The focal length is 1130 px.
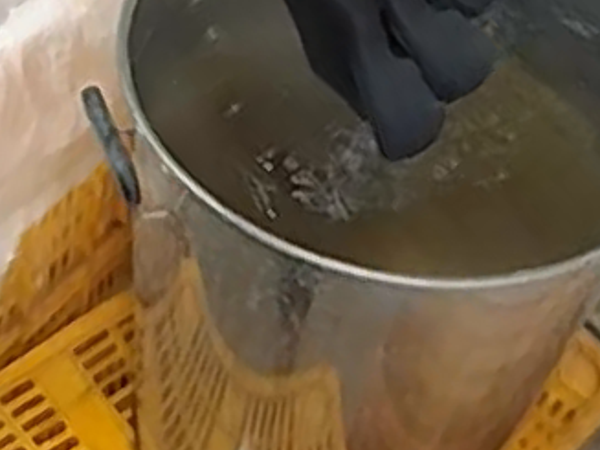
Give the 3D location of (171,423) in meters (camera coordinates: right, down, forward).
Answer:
(-0.123, 0.190, 1.072)

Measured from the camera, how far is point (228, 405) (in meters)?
1.032

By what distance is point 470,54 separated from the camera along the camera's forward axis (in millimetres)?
631

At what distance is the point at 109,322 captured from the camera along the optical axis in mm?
1195

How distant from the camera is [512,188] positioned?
77.4 centimetres

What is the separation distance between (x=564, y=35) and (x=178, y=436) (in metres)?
0.509

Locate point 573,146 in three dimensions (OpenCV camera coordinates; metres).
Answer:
(0.190, -0.055, 0.803)

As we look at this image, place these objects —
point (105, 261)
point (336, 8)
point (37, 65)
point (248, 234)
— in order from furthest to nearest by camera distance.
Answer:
point (105, 261), point (37, 65), point (248, 234), point (336, 8)

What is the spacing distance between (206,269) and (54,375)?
0.491m

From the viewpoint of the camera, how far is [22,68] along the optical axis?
0.829 meters

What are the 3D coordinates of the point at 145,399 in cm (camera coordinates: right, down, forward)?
(-14.9, 16.9, 108.3)

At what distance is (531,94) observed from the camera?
0.833 meters

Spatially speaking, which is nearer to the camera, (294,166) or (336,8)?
(336,8)

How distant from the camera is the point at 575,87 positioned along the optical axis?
2.761ft

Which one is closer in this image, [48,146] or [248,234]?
[248,234]

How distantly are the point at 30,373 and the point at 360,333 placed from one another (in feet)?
1.703

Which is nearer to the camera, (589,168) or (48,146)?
(589,168)

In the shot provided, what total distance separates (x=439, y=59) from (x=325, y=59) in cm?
6.1

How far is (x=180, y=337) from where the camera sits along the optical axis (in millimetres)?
1029

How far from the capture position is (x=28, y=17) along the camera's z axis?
2.796ft

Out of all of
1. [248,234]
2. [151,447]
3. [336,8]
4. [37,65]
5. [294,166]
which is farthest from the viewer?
[151,447]

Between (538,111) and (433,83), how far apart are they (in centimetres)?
22.5

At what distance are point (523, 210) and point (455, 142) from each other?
0.071 meters
